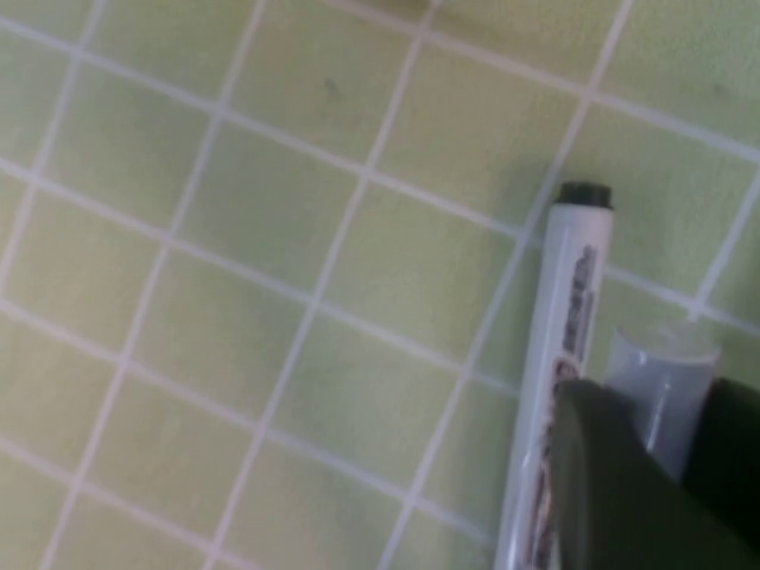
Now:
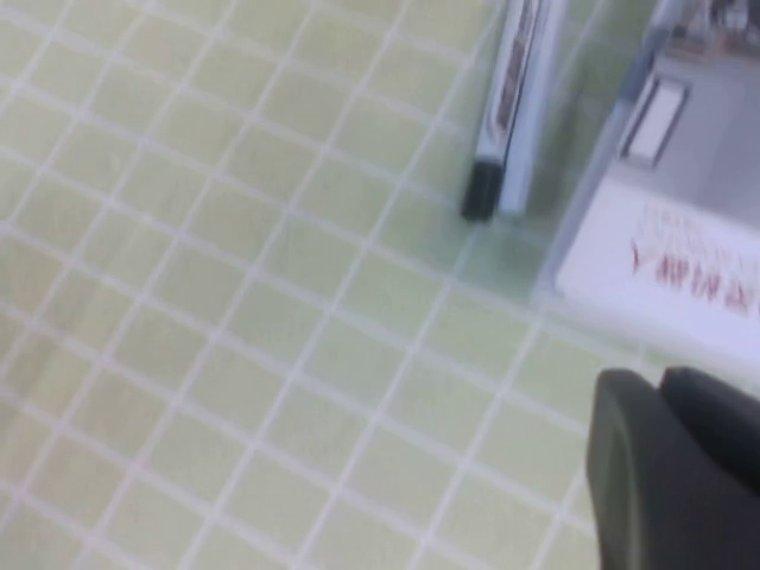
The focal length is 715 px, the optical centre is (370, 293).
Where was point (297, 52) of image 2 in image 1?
[155, 354]
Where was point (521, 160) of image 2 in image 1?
out of view
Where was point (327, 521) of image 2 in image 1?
out of view
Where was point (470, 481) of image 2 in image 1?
out of view
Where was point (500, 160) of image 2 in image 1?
out of view
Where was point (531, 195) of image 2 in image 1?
out of view
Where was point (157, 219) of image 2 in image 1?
out of view
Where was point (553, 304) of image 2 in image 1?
out of view
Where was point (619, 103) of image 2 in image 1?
out of view
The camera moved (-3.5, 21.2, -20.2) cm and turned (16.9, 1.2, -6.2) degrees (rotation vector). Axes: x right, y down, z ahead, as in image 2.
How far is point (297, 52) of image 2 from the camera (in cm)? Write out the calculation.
Same point in image 1: (155, 354)
Lens distortion: small
Without the rotation = (155, 354) rotated by (-16.9, -1.2, 6.2) degrees = (106, 552)
Disparity in y = 552 - 52 = 500 px
Pixels from centre = 552 - 293 = 259 px
Depth = (focal length × move down - pixels from centre × move ahead) / disparity = (715 × 21.2 - 259 × (-20.2)) / 500 = (15158 - (-5231.8)) / 500 = 20389.8 / 500 = 40.8 cm
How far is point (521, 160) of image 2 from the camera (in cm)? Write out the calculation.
Same point in image 1: out of view, so can't triangulate
Estimated depth ≈ 36.3 cm
